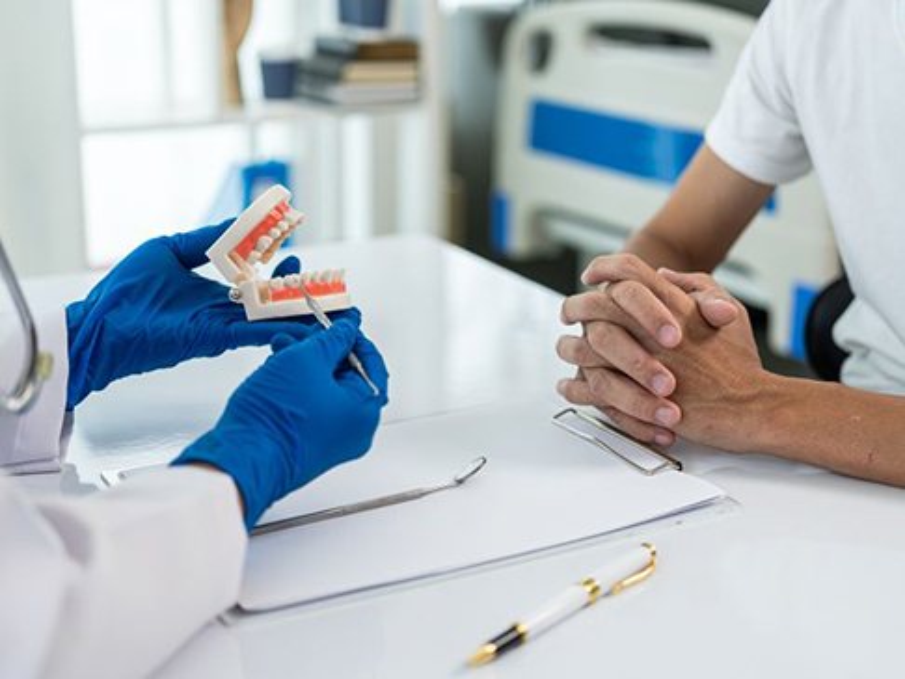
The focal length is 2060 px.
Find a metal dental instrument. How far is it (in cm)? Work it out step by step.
Pixel: (373, 501)
Edge pixels: (252, 534), (486, 462)
Span in pixels = sqrt((486 - 252)**2 + (534 - 462)**2) = 245 px
True span ~ 13.8 cm
Depth = focal length * true span / span in pixels = 2060 * 13.8 / 245 = 116.0 cm
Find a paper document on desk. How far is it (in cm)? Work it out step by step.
Pixel: (466, 516)
Edge pixels: (250, 553), (719, 490)
Span in pixels = sqrt((719 - 250)**2 + (553 - 490)**2) = 473 px
True span ~ 26.0 cm
Depth = focal length * true span / span in pixels = 2060 * 26.0 / 473 = 113.2 cm
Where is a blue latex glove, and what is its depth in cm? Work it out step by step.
Pixel: (162, 317)
Edge pixels: (69, 339), (356, 309)
Span in pixels = sqrt((356 - 69)**2 + (339 - 309)**2) = 289 px
True span ~ 17.4 cm
Depth = focal length * true span / span in pixels = 2060 * 17.4 / 289 = 124.0 cm
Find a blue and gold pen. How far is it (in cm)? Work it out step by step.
Pixel: (572, 601)
Edge pixels: (468, 663), (656, 551)
Span in pixels = sqrt((656 - 468)**2 + (663 - 551)**2) = 219 px
True span ~ 11.0 cm
Depth = focal length * true span / span in pixels = 2060 * 11.0 / 219 = 103.5 cm
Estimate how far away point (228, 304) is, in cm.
123.6
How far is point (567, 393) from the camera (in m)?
1.270
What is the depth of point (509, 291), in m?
1.571
